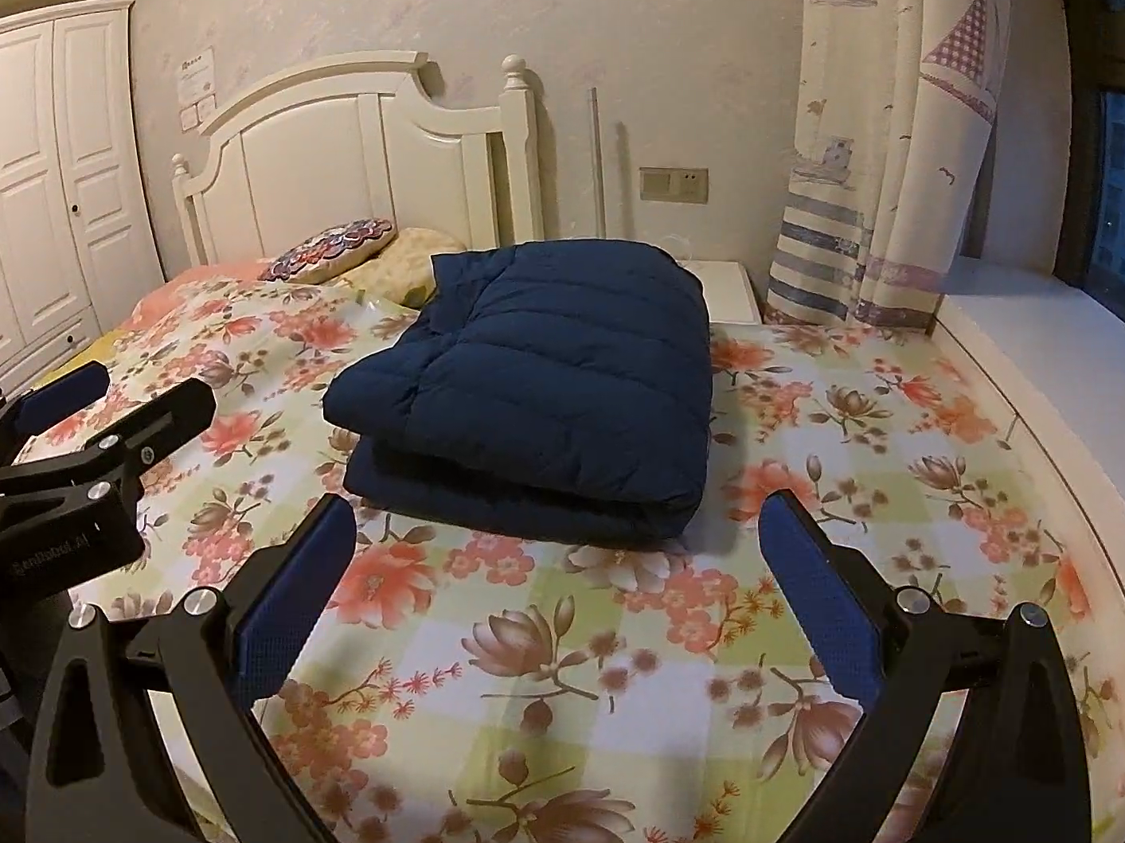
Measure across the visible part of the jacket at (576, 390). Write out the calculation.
True span: about 25.4 cm
Endpoints: (344, 368), (711, 403)
Span in the image = sqrt((711 - 344)^2 + (403 - 368)^2) = 369 px
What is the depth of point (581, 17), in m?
1.017
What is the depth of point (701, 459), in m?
0.288
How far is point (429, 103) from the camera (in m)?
1.173
